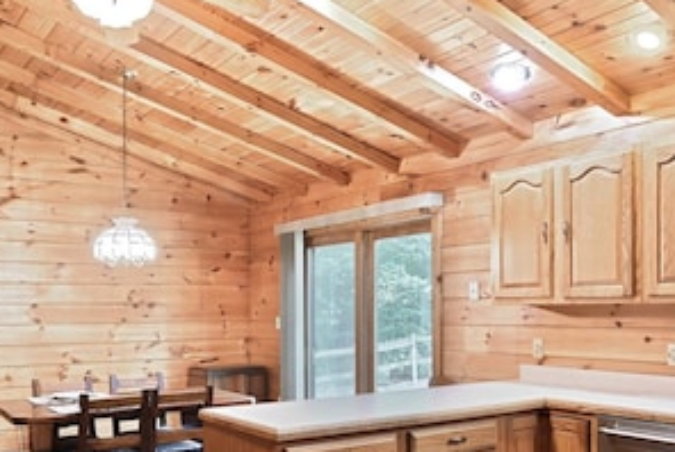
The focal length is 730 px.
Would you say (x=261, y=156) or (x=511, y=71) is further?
(x=261, y=156)

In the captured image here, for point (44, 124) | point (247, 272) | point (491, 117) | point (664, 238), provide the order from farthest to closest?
point (247, 272)
point (44, 124)
point (491, 117)
point (664, 238)

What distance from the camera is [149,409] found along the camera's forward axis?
12.8ft

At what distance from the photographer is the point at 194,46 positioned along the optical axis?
430 centimetres

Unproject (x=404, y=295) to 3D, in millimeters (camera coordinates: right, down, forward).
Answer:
(482, 522, 5330)

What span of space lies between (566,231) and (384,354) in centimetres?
217

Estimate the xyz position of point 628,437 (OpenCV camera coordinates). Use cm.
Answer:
(120, 88, 300)

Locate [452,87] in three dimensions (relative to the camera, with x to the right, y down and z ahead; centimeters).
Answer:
(58, -69, 392)

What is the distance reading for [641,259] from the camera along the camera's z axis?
134 inches

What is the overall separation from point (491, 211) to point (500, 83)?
732 mm

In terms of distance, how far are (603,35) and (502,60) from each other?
504mm

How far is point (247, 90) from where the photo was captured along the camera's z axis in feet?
15.3

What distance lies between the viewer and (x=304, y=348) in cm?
632

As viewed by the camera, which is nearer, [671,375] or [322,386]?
[671,375]

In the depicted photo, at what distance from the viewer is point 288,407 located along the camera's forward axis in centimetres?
297

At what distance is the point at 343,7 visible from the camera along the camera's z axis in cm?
350

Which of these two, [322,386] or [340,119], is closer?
[340,119]

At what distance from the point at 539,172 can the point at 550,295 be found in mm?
631

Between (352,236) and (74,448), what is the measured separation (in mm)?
2724

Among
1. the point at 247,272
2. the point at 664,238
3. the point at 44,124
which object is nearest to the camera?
the point at 664,238

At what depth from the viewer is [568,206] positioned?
12.2 ft

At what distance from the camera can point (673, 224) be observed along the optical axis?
3.32m

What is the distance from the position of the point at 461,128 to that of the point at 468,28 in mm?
1137
